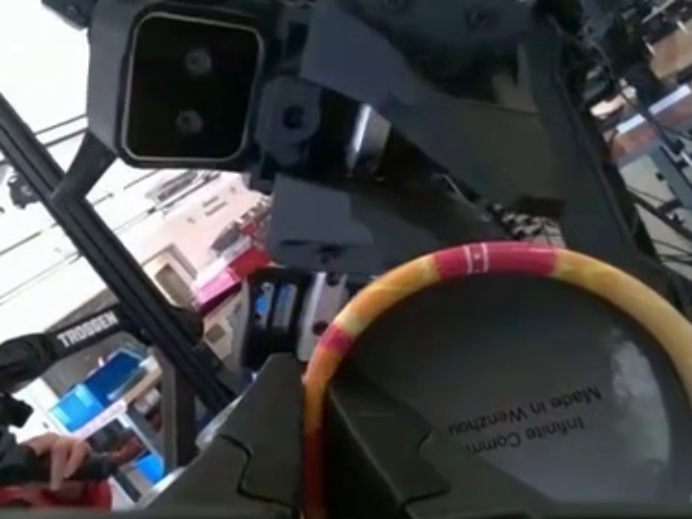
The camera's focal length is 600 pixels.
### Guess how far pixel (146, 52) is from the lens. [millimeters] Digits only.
175

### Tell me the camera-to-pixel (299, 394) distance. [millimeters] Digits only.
86

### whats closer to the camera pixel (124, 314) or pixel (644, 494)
pixel (644, 494)

